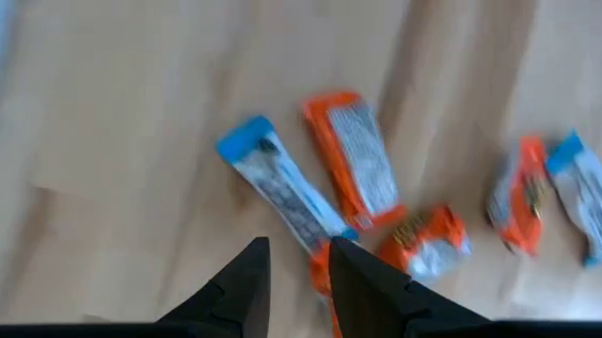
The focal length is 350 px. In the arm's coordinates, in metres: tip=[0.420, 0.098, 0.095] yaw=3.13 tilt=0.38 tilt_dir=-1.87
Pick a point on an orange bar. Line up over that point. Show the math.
Orange bar: pixel (355, 155)
Where the gripper would land: (270, 223)
Gap right in the picture ≈ 0.050 m
Gap up in the picture ≈ 0.042 m
Picture right, in the arm's axes = (cos(yaw), sin(yaw)) = (cos(3.13), sin(3.13)) = (-1.000, 0.012)
Picture up, in the arm's axes = (-sin(yaw), cos(yaw)) = (-0.012, -1.000)
Move = gap right · picture right + gap up · picture up = 0.050 · (-1.000, 0.012) + 0.042 · (-0.012, -1.000) = (-0.051, -0.041) m
New position = tip + move = (0.420, 0.098) + (-0.051, -0.041) = (0.369, 0.057) m
Length of the move = √((-0.051)² + (-0.041)²) = 0.065 m
Lined up before the move (within 0.02 m)? 0.065 ≥ 0.02, so no
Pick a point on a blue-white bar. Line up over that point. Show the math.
Blue-white bar: pixel (282, 192)
Where the gripper would land: (270, 223)
Gap right in the picture ≈ 0.006 m
Gap up in the picture ≈ 0.019 m
Picture right, in the arm's axes = (cos(yaw), sin(yaw)) = (cos(3.13), sin(3.13)) = (-1.000, 0.012)
Picture up, in the arm's axes = (-sin(yaw), cos(yaw)) = (-0.012, -1.000)
Move = gap right · picture right + gap up · picture up = 0.006 · (-1.000, 0.012) + 0.019 · (-0.012, -1.000) = (-0.006, -0.019) m
New position = tip + move = (0.420, 0.098) + (-0.006, -0.019) = (0.414, 0.079) m
Length of the move = √((-0.006)² + (-0.019)²) = 0.01992 m
Lined up before the move (within 0.02 m)? 0.01992 < 0.02, so yes
